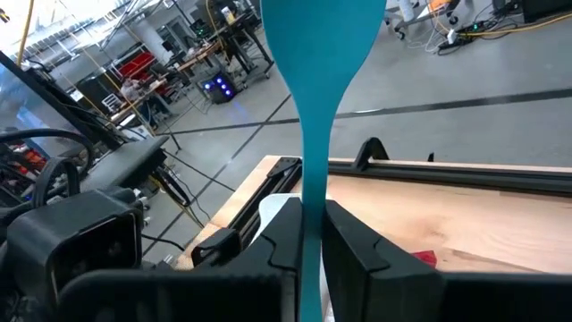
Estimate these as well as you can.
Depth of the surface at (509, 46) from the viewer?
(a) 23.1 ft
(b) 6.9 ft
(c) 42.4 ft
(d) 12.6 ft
b
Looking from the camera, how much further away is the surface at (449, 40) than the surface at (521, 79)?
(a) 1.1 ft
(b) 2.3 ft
b
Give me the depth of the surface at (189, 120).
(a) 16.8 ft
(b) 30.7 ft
a
